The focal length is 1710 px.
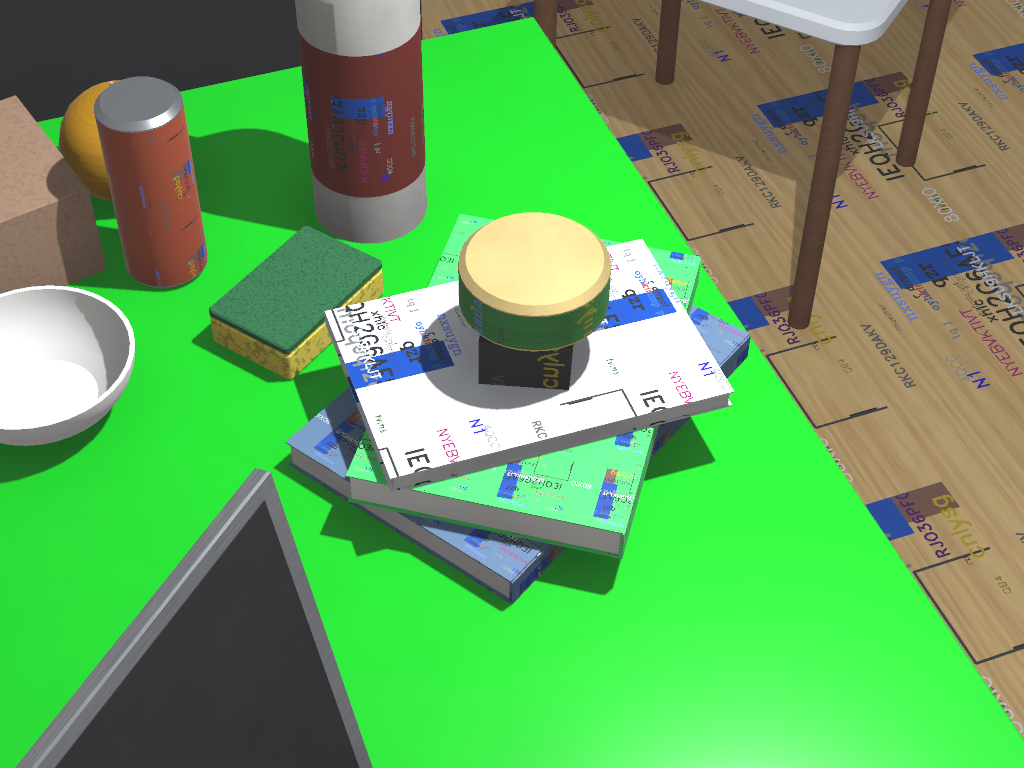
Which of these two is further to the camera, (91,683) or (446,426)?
(446,426)

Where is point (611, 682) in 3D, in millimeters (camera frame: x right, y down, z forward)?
(52, 157, 901)

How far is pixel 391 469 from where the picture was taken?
93.0 cm

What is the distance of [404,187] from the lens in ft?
3.67

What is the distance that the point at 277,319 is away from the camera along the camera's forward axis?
1048 millimetres

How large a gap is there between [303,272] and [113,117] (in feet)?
0.49

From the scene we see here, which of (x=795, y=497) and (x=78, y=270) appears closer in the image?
(x=795, y=497)

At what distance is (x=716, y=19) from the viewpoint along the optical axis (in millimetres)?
2662

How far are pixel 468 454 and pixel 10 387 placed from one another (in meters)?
0.30

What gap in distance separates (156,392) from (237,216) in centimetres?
16.8

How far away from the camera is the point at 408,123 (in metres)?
1.09

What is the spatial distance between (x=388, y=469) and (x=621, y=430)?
13.5cm

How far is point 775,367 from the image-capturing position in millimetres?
2137

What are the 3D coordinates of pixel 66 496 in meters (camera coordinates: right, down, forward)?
(-0.257, 0.065, 0.986)

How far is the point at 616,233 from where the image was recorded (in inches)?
45.24

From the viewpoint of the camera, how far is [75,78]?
1.59 metres

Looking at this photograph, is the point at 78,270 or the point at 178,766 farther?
the point at 78,270
